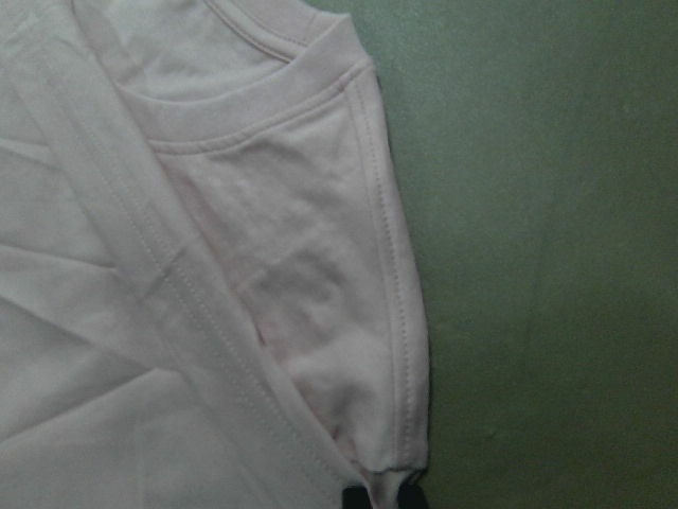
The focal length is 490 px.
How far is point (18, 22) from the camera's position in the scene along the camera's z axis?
0.206 metres

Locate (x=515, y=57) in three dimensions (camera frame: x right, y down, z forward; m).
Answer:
(0.059, -0.066, 0.165)

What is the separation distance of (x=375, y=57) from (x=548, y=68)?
0.058 meters

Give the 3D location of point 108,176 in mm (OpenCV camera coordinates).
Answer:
(-87, -29, 184)

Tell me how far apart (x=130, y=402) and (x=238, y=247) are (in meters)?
0.065

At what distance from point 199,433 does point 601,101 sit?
0.169 meters

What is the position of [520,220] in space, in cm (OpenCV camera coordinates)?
(5.7, -1.0, 15.5)

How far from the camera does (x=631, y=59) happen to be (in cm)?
15.7

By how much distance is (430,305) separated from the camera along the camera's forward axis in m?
0.156

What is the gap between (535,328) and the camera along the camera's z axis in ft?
0.489

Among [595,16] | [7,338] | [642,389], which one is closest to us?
[642,389]

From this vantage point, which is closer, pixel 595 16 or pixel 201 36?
pixel 595 16

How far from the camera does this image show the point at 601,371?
5.64 inches

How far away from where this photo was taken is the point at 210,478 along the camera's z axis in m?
0.159

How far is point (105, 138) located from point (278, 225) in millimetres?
78

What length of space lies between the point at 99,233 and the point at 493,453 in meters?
0.155

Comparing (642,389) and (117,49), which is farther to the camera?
(117,49)

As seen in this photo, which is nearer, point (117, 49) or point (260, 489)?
point (260, 489)

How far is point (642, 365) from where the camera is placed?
0.141 m

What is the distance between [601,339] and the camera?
145 mm

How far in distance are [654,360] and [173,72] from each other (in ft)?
0.624

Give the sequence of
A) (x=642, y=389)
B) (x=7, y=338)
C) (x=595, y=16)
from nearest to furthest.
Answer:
(x=642, y=389) → (x=595, y=16) → (x=7, y=338)

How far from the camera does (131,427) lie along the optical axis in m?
0.168
